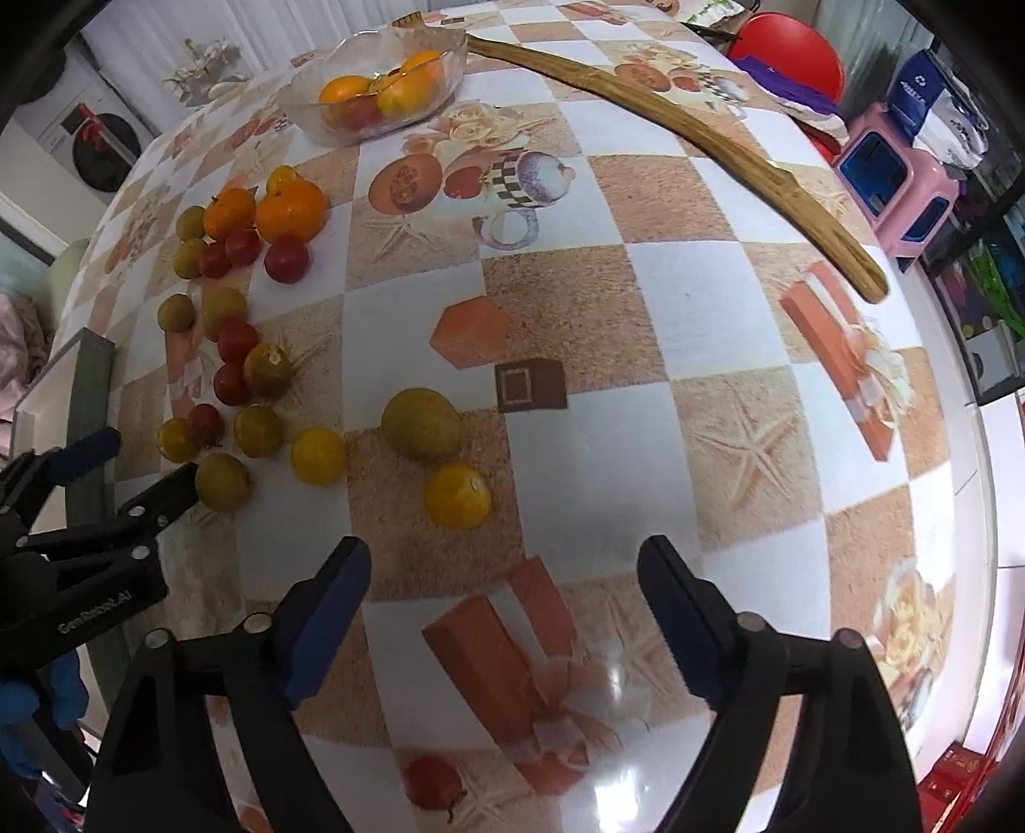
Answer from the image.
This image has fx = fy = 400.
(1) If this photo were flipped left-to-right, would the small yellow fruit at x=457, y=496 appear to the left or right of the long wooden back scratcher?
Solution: right
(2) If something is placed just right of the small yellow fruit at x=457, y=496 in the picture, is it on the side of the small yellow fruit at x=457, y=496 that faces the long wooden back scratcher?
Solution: yes
